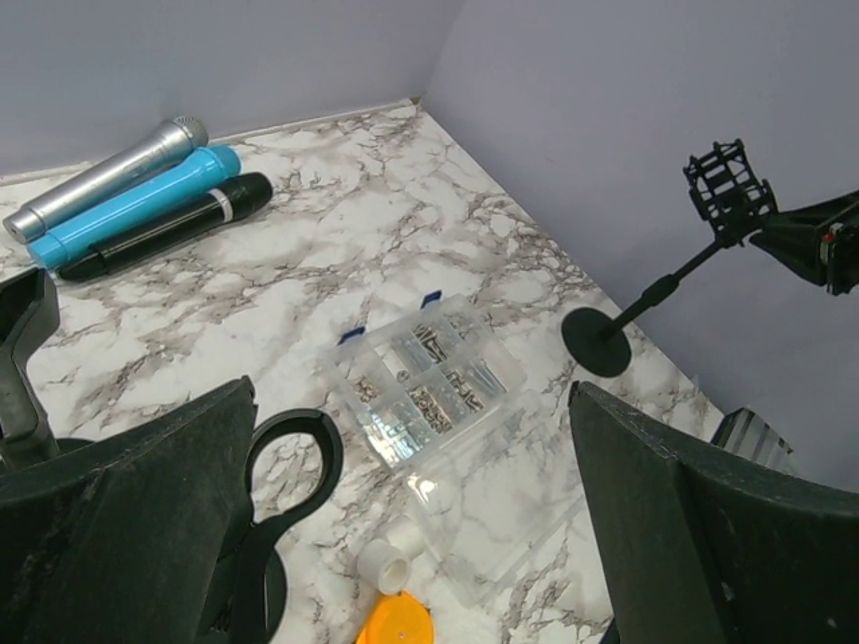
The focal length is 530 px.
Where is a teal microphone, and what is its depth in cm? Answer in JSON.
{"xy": [67, 242], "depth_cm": 47.2}
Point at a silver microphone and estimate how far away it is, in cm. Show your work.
Position in the image: (177, 137)
Opposite edges: (13, 235), (201, 123)
Size in the image = √((201 - 13)² + (235 - 123)²) = 219 px
True size ≈ 22.9 cm
Depth = focal length × true size / size in the image = 530 × 22.9 / 219 = 55.4 cm
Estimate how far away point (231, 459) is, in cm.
13.3
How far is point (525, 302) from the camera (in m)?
0.732
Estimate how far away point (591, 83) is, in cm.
74.8
